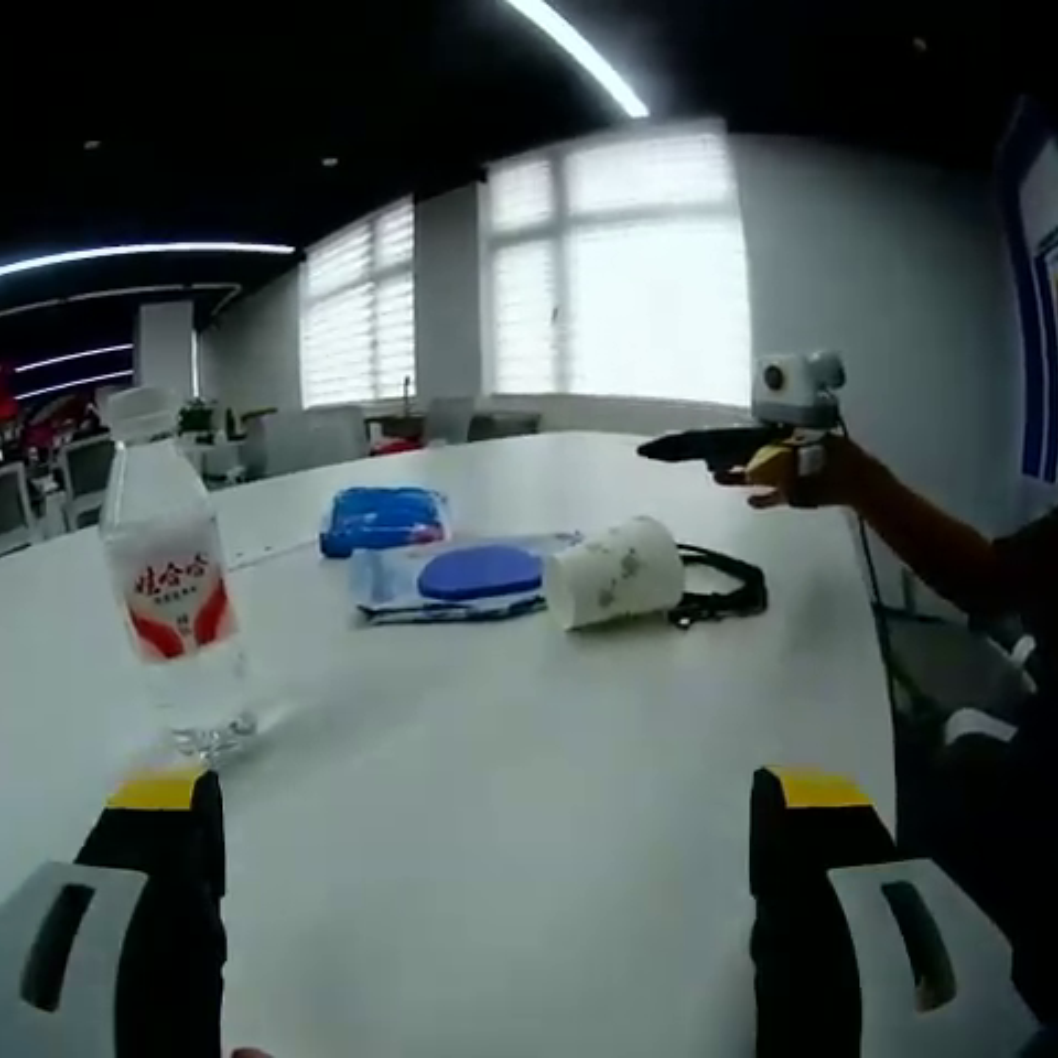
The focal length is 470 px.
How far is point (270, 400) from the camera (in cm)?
454.7
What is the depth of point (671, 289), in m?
2.037
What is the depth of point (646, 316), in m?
2.178
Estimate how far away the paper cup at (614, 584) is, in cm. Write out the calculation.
True size ≈ 5.7 cm
Edge pixels: (602, 533), (622, 615)
Size in the image = √((622 - 602)² + (615 - 533)²) = 84 px
Depth = focal length · true size / size in the image = 470 · 5.7 / 84 = 31.9 cm
